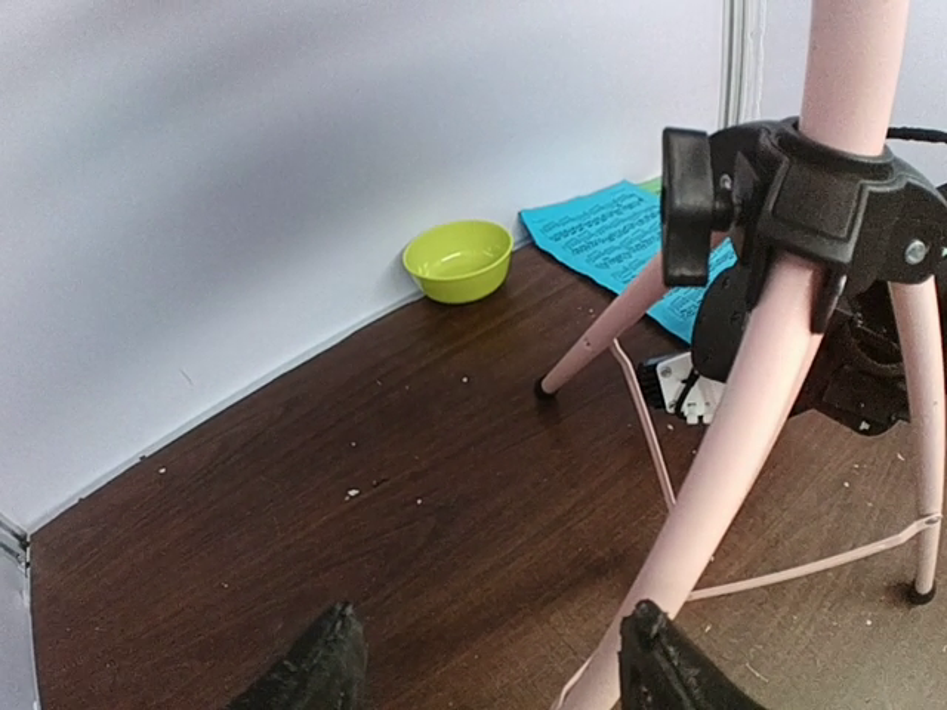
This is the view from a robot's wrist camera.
Pushing the tripod at (826, 218) from its right side in the image, would it travel toward the middle or the edge of the photo?
the middle
If something struck the pink leg at (915, 302) on its left as seen in the photo, would the pink leg at (915, 302) move toward the middle or the edge of the frame?
the edge
